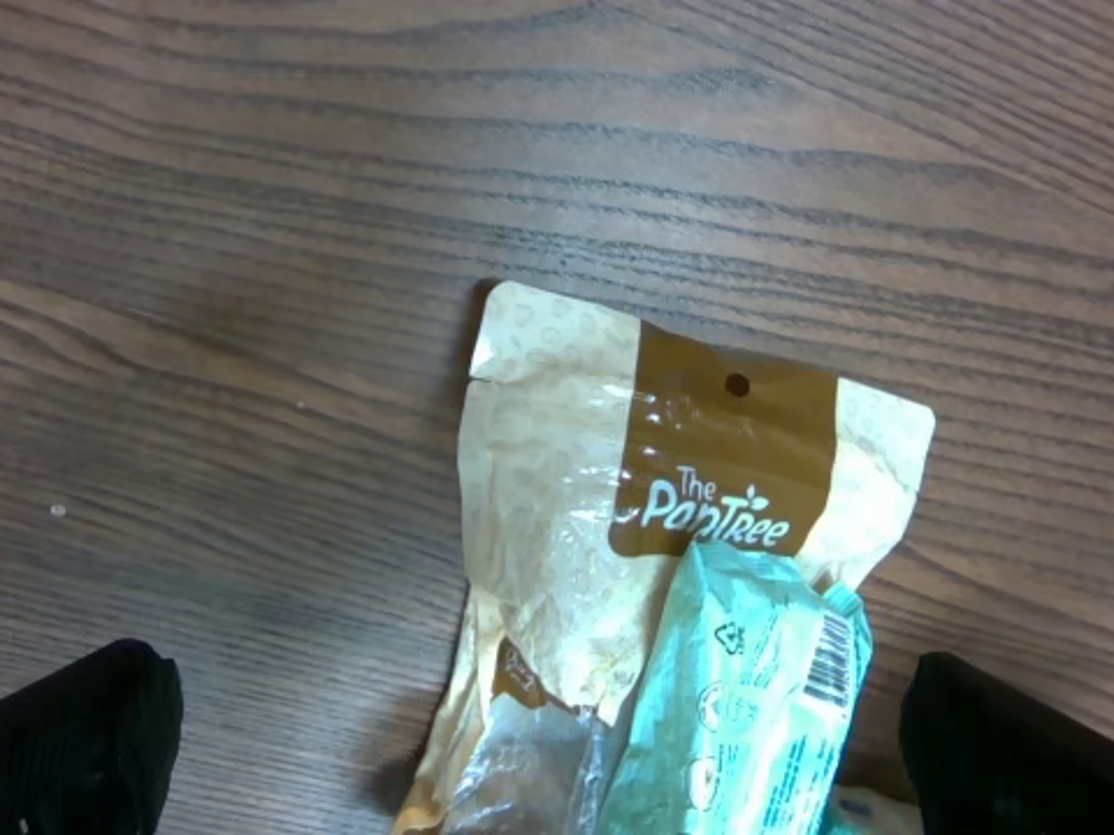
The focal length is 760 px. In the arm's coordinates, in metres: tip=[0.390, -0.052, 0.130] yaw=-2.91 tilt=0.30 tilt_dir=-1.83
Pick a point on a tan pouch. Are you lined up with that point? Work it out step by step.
Tan pouch: pixel (653, 439)
Spot straight below the gripper: (471, 470)
Offset right in the picture ~ 0.047 m
Offset up in the picture ~ 0.008 m
Picture right, in the arm's axes = (cos(yaw), sin(yaw)) = (cos(-2.91), sin(-2.91)) = (-0.973, -0.230)
Picture up, in the arm's axes = (-sin(yaw), cos(yaw)) = (0.230, -0.973)
Move = offset right * picture right + offset up * picture up = 0.047 * (-0.973, -0.230) + 0.008 * (0.230, -0.973) = (-0.044, -0.019) m
Target = tip + move = (0.390, -0.052) + (-0.044, -0.019) = (0.346, -0.071) m
Length of the move = sqrt((-0.044)**2 + (-0.019)**2) = 0.048 m
Lined up (within 0.02 m)? 0.048 >= 0.02, so no
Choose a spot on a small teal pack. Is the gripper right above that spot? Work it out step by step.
Small teal pack: pixel (750, 687)
Spot straight below the gripper: (471, 470)
Offset right in the picture ~ 0.072 m
Offset up in the picture ~ -0.056 m
Picture right, in the arm's axes = (cos(yaw), sin(yaw)) = (cos(-2.91), sin(-2.91)) = (-0.973, -0.230)
Picture up, in the arm's axes = (-sin(yaw), cos(yaw)) = (0.230, -0.973)
Move = offset right * picture right + offset up * picture up = 0.072 * (-0.973, -0.230) + (-0.056) * (0.230, -0.973) = (-0.083, 0.038) m
Target = tip + move = (0.390, -0.052) + (-0.083, 0.038) = (0.307, -0.014) m
Length of the move = sqrt((-0.083)**2 + 0.038**2) = 0.091 m
Lined up (within 0.02 m)? 0.091 >= 0.02, so no
